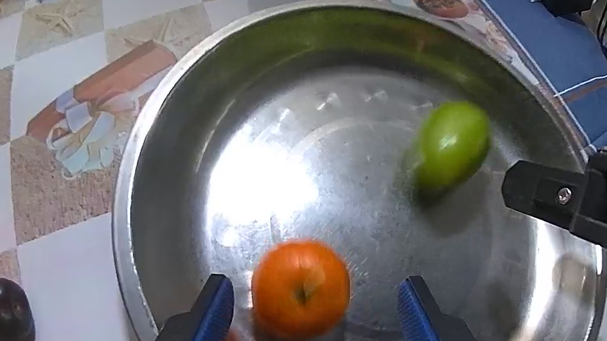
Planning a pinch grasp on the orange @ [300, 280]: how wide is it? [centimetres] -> Just about 3.5 centimetres.
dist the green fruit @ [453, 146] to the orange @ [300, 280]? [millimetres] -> approx 92 millimetres
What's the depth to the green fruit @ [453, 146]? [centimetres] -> Roughly 15.8 centimetres from the viewpoint.
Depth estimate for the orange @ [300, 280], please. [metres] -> Estimated at 0.123 metres.
